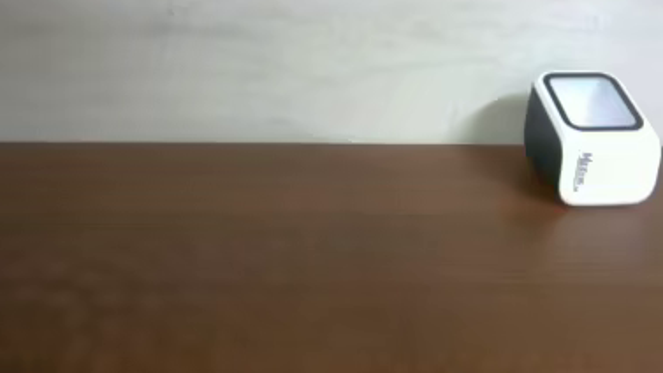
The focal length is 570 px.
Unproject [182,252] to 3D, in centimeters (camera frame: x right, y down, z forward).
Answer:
(-11.5, 5.1, 43.6)

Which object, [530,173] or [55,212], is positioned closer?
[55,212]

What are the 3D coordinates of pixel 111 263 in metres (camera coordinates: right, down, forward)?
(-0.164, 0.057, 0.423)

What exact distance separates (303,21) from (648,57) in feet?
1.164

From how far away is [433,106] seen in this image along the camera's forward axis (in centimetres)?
61.3

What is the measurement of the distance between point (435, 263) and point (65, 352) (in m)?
0.260

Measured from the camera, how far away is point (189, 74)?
23.51 inches

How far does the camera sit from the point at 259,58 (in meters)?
0.591

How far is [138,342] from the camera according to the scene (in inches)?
13.68

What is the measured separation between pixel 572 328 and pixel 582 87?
26.9 centimetres

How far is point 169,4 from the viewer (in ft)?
1.862

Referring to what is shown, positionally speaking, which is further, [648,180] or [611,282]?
[648,180]

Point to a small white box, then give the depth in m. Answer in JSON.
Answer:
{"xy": [590, 139], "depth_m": 0.489}

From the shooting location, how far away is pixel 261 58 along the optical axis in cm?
59.1

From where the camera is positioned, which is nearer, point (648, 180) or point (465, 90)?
point (648, 180)

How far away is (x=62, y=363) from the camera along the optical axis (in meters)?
0.331

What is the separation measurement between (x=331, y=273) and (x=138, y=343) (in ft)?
0.467

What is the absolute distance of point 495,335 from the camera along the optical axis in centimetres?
36.0
